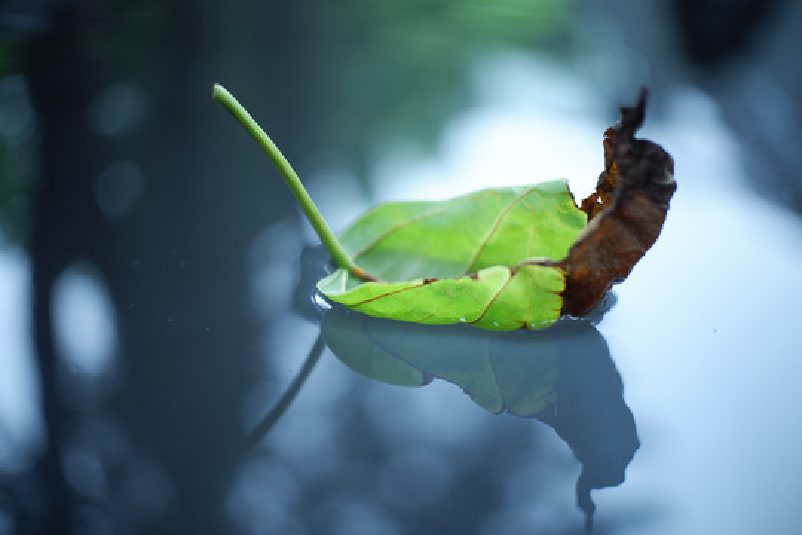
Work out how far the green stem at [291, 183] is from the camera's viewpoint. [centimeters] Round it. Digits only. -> 27
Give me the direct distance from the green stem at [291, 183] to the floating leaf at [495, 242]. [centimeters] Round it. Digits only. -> 5
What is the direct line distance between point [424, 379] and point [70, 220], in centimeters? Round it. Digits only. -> 12
